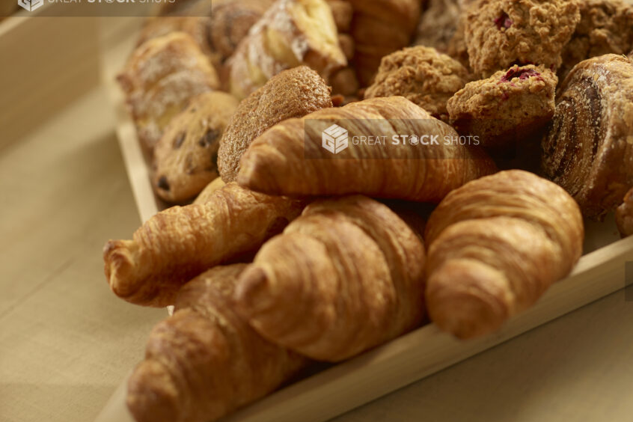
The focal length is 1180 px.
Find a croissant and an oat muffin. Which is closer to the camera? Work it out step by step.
Croissant: pixel (363, 153), depth ≈ 59.8 cm
Oat muffin: pixel (520, 28), depth ≈ 67.7 cm
Depths: 59.8 < 67.7
Closer to the camera: croissant
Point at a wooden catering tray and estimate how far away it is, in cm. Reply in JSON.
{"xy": [587, 283], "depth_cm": 60.4}
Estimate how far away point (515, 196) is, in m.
0.587
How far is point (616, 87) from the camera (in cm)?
62.3
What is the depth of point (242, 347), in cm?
56.7
